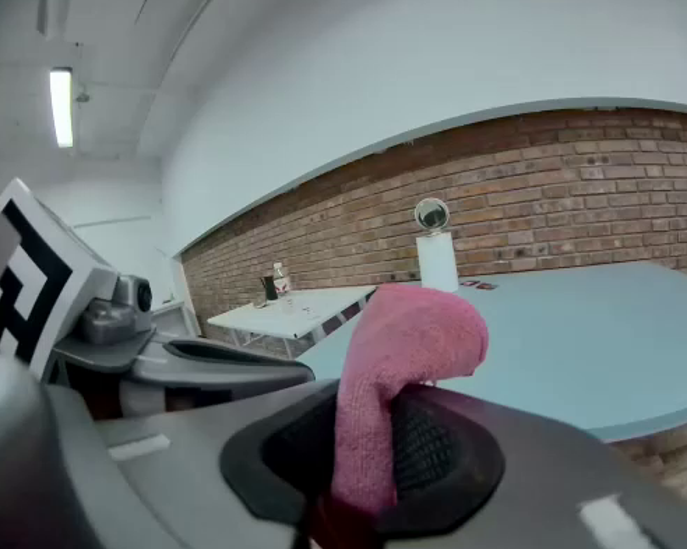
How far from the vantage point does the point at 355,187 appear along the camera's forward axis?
109.0cm

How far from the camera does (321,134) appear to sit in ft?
3.246

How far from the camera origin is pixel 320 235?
1288 millimetres

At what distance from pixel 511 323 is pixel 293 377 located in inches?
18.97

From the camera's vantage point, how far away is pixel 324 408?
0.261 ft

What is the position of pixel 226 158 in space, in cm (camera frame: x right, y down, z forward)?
(-97.4, -94.5, 152.4)

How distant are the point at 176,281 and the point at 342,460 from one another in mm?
3965

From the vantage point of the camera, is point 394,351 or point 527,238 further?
point 527,238

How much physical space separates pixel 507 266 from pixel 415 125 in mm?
713

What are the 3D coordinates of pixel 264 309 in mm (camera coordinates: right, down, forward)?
(-418, 183, 1086)

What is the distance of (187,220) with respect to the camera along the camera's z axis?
2.217 metres

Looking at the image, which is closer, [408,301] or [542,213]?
[408,301]

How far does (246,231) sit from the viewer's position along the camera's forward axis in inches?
68.67

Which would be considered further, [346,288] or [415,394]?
[346,288]

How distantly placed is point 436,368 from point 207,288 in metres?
3.049

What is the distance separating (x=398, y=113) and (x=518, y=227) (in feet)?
2.300

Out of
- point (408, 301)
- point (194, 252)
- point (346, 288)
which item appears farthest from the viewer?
point (194, 252)

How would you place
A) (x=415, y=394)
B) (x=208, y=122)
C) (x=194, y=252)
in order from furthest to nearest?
1. (x=194, y=252)
2. (x=208, y=122)
3. (x=415, y=394)

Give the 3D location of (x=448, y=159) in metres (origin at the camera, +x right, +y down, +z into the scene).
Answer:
(0.458, -0.514, 0.800)

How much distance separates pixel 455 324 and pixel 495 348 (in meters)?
0.328

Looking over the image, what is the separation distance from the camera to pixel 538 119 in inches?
21.18

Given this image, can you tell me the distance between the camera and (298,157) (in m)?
1.103

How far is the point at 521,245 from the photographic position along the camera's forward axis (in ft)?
2.293
